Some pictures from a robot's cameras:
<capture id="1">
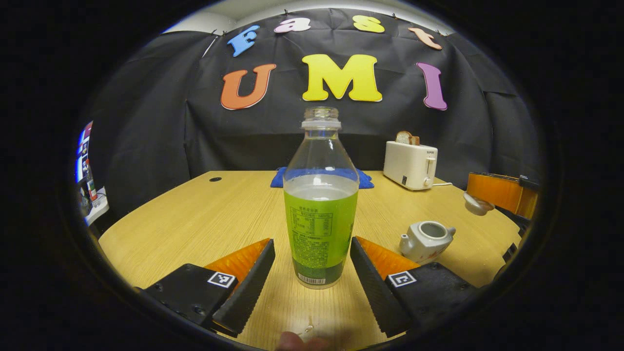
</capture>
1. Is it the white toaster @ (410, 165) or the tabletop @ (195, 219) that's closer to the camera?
the tabletop
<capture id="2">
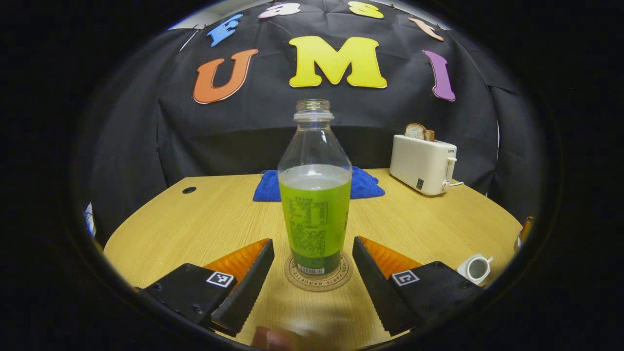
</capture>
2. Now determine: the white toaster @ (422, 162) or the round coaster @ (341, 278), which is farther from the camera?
the white toaster
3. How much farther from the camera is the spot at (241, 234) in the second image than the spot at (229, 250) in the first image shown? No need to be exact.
4 cm
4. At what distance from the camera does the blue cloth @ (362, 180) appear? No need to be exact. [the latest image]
40 cm
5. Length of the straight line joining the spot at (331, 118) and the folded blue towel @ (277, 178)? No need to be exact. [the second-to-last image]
42 cm
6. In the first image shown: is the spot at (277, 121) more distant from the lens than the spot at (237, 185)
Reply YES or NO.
YES
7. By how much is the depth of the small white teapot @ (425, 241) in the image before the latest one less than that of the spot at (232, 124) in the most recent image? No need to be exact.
33 cm
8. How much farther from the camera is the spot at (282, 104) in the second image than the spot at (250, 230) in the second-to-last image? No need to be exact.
19 cm
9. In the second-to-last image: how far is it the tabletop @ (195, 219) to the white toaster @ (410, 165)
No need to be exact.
57 cm
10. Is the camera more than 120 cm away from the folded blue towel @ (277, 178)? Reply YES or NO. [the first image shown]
NO
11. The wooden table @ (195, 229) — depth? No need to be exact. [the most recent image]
22 cm
